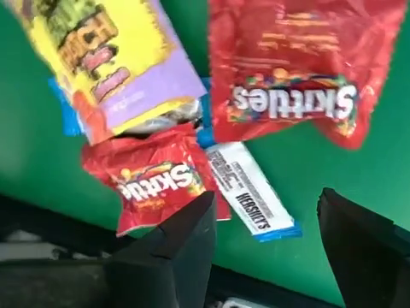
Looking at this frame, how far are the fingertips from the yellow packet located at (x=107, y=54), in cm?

10.0 centimeters.

